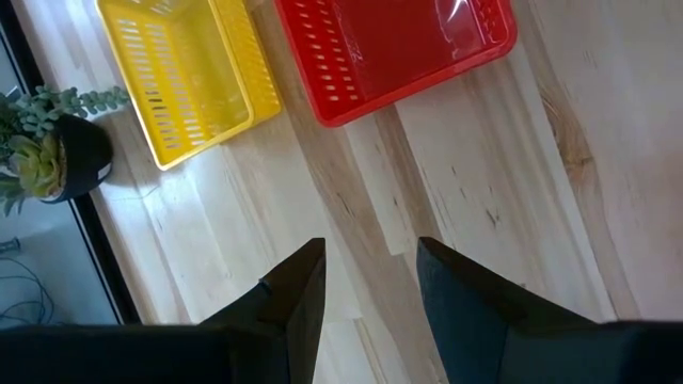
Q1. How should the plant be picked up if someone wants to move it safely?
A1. Gently, by its pot.

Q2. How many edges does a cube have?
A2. A cube has 12 edges.

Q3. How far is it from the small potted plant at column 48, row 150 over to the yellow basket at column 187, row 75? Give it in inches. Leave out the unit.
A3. 6

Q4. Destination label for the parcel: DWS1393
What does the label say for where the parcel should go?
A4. The parcel's destination label says DWS1393.

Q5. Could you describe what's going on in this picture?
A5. A camera looks down past two dark gripper fingers at a light wooden surface. Two plastic baskets sit near the top, and a leafy plant in a dark pot is over on the left. Beyond the edge of the wood, a thin cable lies on a greyish surface.

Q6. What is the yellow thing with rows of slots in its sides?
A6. It is a plastic basket.

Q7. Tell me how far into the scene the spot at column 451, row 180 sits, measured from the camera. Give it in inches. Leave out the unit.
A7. 10

